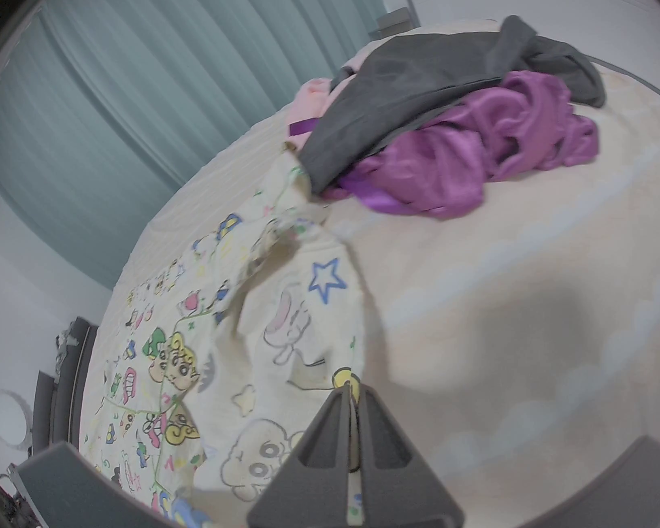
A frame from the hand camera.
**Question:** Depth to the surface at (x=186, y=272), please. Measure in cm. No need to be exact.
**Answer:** 24cm.

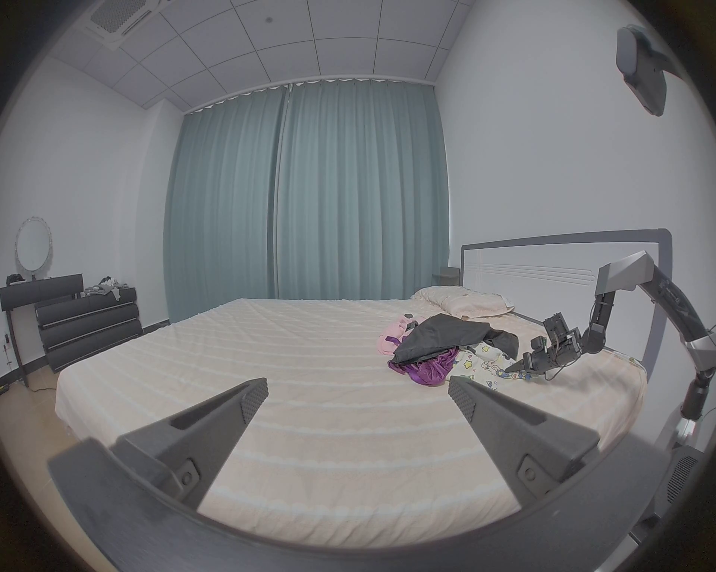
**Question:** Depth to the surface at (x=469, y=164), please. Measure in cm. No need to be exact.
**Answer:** 132cm.

